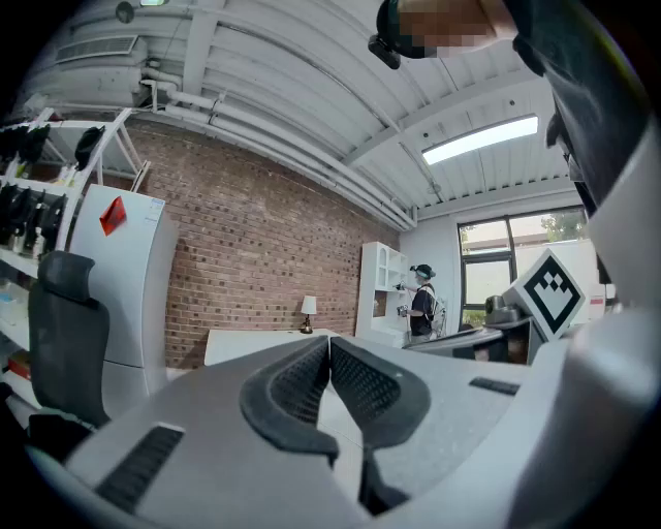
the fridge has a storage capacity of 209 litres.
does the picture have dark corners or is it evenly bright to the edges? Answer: dark corners, like a fisheye lens
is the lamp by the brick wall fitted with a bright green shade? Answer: no, its shade is whitish
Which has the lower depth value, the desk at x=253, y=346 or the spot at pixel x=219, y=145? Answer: the desk at x=253, y=346
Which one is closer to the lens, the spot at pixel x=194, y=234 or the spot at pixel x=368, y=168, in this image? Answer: the spot at pixel x=194, y=234
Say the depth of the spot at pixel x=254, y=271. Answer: 4ft
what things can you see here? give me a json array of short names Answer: ["office chair", "fridge", "shelving rack", "brick wall", "table lamp", "white shelf unit", "person", "window", "ceiling light", "black and white marker", "gripper fingers"]
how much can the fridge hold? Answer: the fridge can hold 209 litres.
